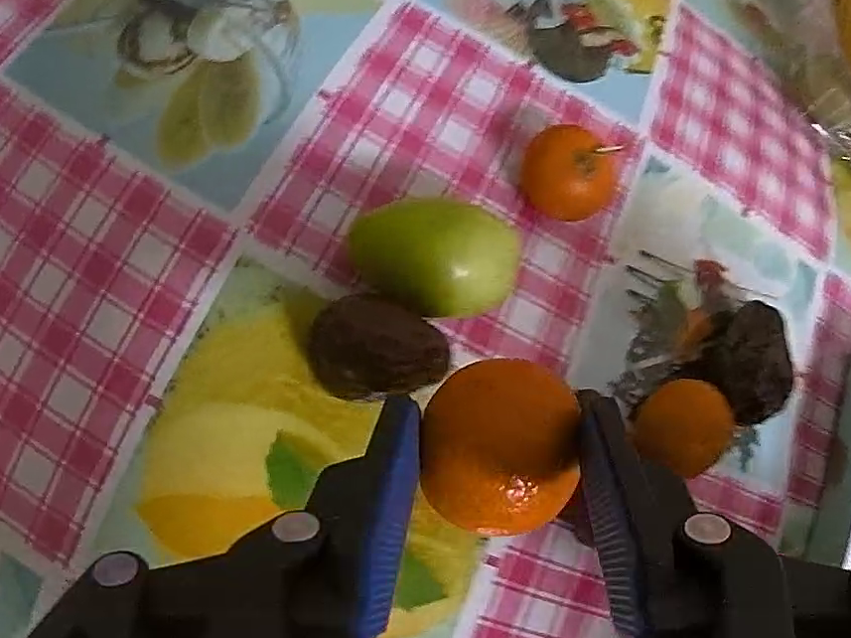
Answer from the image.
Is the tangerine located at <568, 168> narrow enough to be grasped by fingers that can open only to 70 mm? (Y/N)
Y
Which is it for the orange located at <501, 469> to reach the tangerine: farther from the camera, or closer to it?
farther
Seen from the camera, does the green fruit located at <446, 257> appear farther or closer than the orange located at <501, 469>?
farther
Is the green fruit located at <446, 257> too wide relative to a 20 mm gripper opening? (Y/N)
Y
